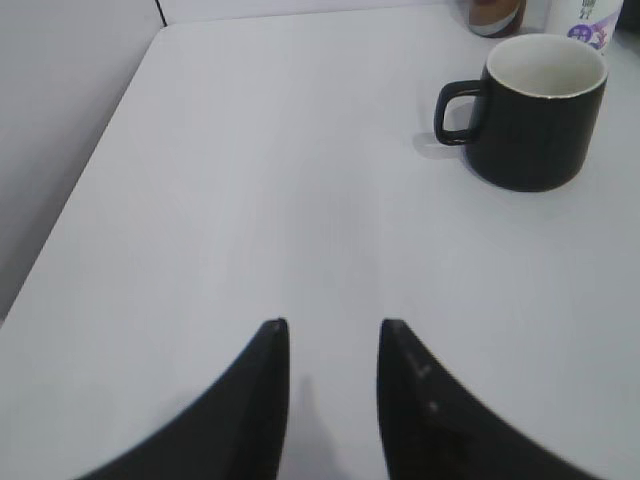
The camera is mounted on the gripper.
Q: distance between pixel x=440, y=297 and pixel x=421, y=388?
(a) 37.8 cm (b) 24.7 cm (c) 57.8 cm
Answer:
b
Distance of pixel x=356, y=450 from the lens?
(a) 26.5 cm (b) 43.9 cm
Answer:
a
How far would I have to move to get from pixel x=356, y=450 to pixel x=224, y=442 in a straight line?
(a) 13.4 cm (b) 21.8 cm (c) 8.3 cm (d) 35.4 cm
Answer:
b
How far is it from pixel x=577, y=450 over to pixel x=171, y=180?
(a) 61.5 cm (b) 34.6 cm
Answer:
b
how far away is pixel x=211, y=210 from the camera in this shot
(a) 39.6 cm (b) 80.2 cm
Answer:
a
